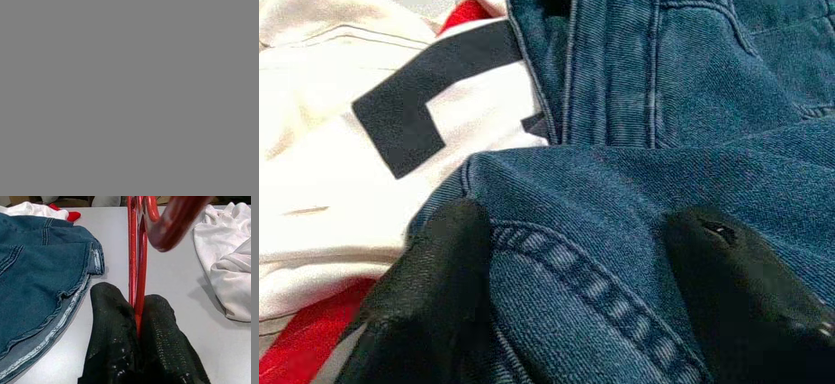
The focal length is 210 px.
The point at column 49, row 280 has a depth from the camera of 30cm.
The depth of the point at column 43, row 299 is 28cm.
In camera coordinates, the point at column 176, row 268 has a depth of 37cm.
The depth at the point at column 100, row 245 is 41cm.
When the point at column 249, row 348 and the point at column 182, row 256 are compared by camera distance, the farther is the point at column 182, row 256.
From the viewpoint of this photo, the point at column 32, row 327 is 24cm away.
distance from the point at column 182, row 256 to the point at column 43, row 299 is roughly 26cm
